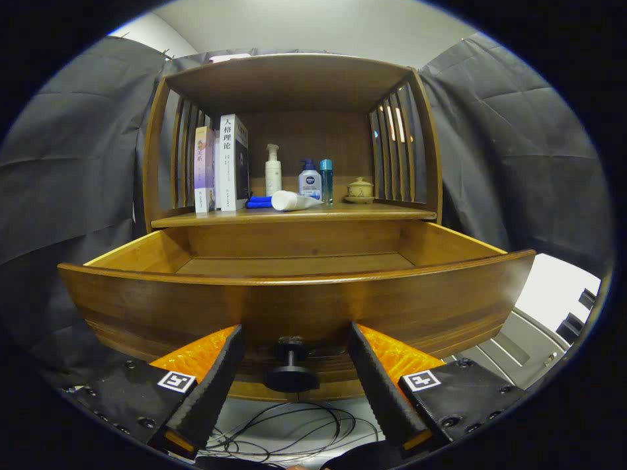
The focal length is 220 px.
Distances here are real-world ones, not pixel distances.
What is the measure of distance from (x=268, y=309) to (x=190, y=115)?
0.554m

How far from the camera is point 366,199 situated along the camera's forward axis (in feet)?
1.847

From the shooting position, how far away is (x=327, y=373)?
14.5 centimetres

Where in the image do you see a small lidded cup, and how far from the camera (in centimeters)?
(359, 190), 56.0 centimeters

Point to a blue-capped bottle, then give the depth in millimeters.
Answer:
(309, 180), 537 millimeters

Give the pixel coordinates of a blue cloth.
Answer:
(260, 204)

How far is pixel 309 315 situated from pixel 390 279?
2.35 inches

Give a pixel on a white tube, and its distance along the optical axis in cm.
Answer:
(292,201), 35.8 cm

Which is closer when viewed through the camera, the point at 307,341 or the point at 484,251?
the point at 307,341

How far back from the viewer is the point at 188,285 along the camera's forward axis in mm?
121

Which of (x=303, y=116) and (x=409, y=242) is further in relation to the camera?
(x=303, y=116)

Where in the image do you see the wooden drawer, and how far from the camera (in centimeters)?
[294, 300], 13.0 centimeters

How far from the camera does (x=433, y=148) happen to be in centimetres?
32.6

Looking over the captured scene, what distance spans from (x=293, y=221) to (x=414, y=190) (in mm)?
290

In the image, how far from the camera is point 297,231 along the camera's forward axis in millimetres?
435

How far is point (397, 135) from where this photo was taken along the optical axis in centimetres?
45.3

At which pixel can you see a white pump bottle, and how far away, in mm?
(273, 172), 537 mm

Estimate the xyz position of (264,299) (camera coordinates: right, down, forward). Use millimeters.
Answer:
(-31, 47, 128)

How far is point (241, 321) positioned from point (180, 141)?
1.682 feet

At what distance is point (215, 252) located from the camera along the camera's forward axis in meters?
0.427

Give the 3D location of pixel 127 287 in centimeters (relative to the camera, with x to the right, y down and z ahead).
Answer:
(-14.4, 4.6, 11.7)

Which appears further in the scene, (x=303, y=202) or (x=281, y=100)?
(x=281, y=100)

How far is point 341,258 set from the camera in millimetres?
449
